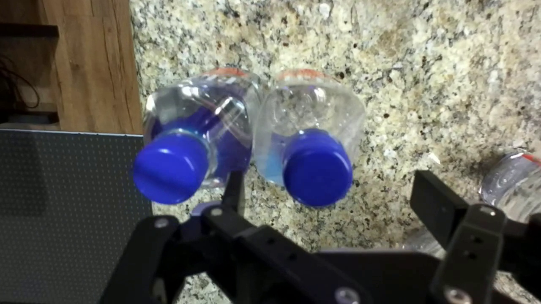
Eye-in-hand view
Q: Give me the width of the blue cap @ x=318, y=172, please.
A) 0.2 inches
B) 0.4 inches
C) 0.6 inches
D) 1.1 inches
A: D)
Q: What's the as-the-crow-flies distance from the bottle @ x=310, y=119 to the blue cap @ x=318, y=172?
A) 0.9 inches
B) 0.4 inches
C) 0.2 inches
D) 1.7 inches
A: D)
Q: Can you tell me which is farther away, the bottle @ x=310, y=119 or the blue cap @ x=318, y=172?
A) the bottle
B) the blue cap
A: A)
